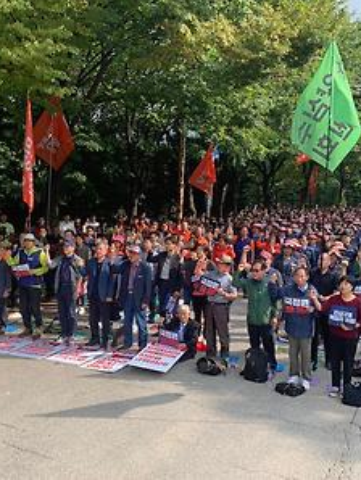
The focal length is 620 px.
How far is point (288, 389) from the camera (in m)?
8.105
